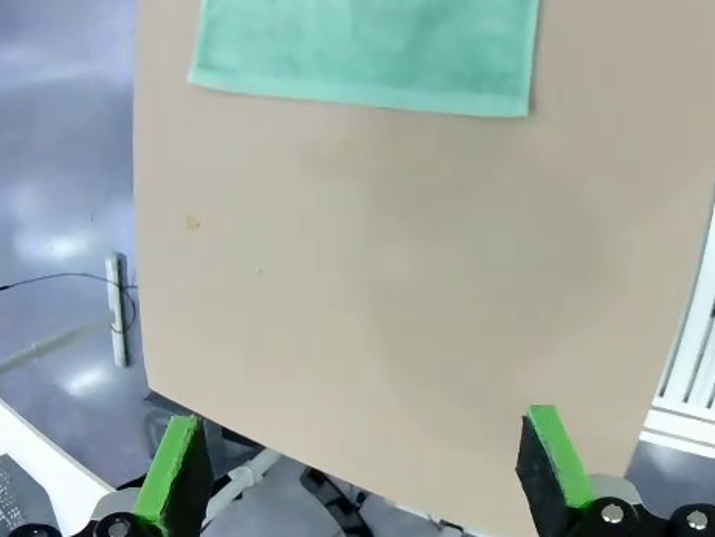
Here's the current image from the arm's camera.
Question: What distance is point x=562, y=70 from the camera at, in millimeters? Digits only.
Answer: 392

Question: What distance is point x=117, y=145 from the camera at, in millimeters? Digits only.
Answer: 1915

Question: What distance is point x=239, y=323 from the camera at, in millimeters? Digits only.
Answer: 621

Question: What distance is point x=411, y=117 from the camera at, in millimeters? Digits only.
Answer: 462

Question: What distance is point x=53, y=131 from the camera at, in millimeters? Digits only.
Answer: 2092

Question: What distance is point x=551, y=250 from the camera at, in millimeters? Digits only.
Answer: 436

